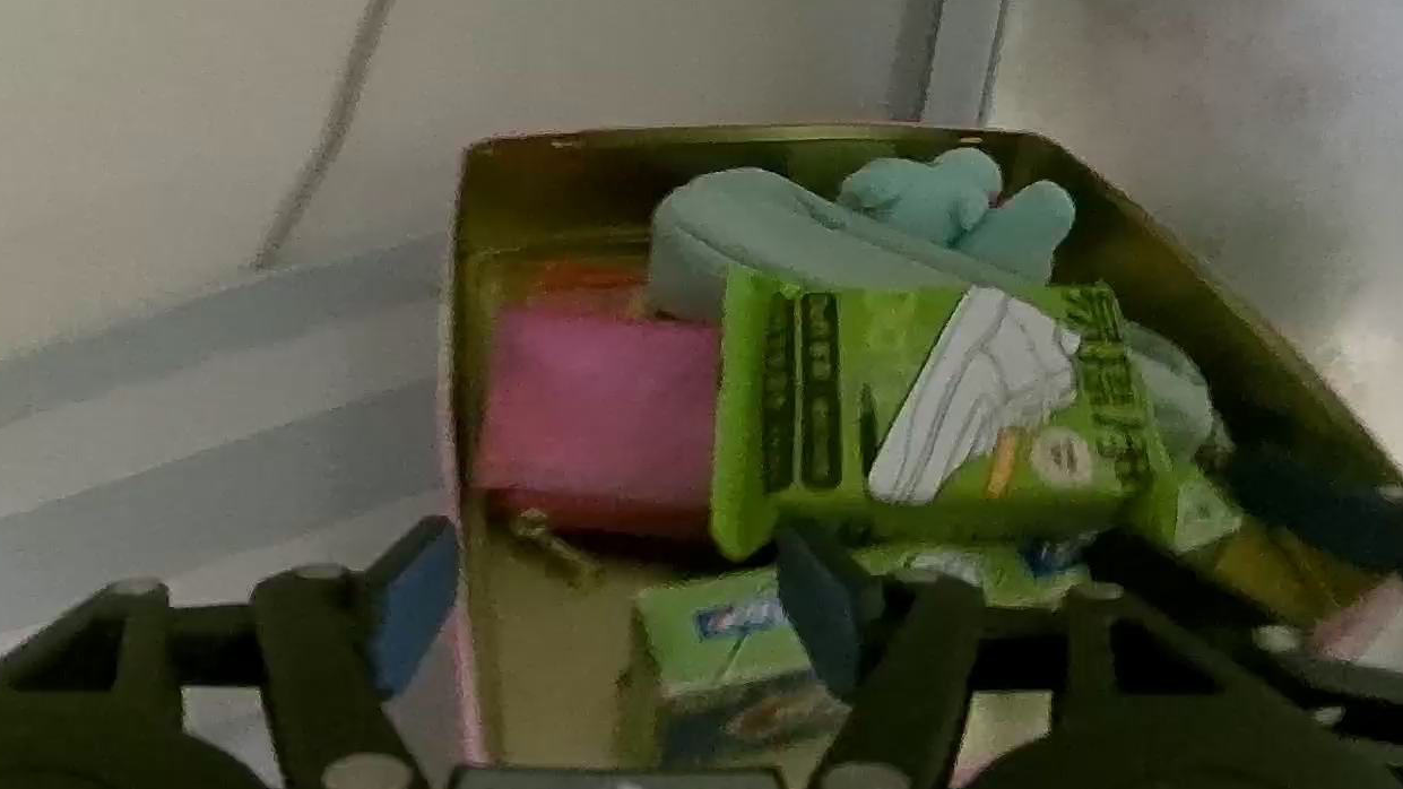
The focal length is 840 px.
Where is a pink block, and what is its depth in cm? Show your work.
Location: (596, 415)
Opposite edges: (589, 534), (606, 311)
Span in the image = √((606 − 589)² + (534 − 311)²) = 224 px
Physical span ≈ 7.1 cm
Distance from the camera = focal length × physical span ÷ span in the image = 840 × 7.1 ÷ 224 = 26.6 cm
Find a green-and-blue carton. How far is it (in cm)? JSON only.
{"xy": [726, 664], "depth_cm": 18.1}
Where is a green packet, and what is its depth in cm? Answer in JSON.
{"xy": [918, 426], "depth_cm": 21.0}
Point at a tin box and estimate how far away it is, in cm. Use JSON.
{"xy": [748, 135], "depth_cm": 38.0}
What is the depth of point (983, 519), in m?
0.199
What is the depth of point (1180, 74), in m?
0.390
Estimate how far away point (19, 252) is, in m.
0.320
